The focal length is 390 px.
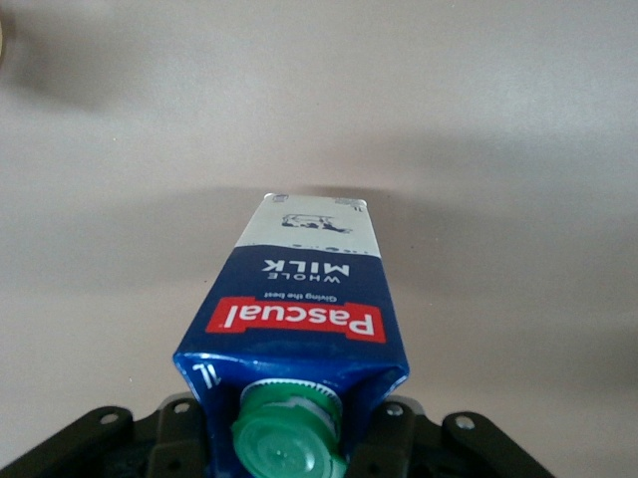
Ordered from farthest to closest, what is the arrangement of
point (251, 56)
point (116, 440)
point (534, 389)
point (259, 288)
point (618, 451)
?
point (618, 451), point (534, 389), point (251, 56), point (259, 288), point (116, 440)

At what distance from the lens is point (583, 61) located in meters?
0.349

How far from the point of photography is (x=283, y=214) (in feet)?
0.698

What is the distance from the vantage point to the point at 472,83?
1.155 feet

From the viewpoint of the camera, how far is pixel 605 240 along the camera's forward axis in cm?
40.0

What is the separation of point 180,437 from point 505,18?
15.65 inches

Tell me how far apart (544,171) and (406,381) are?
27.0cm

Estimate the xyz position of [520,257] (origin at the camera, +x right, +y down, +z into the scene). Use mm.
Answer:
(209, 15, 404)

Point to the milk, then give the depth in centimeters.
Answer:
(299, 310), 12.8 centimeters

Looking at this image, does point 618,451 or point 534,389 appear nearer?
point 534,389

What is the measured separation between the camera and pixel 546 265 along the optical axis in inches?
16.02

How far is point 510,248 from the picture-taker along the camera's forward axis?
400 mm

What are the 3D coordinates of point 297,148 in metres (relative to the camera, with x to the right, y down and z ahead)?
(-0.023, -0.090, 0.366)

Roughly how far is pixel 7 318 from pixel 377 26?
0.478 metres

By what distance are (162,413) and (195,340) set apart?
0.080ft

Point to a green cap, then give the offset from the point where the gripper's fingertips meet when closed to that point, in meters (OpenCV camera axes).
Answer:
(284, 444), offset (0.000, -0.006, -0.057)

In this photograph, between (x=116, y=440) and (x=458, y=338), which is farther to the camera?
(x=458, y=338)

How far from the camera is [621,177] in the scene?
1.249 ft

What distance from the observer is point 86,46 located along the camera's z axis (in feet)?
1.104
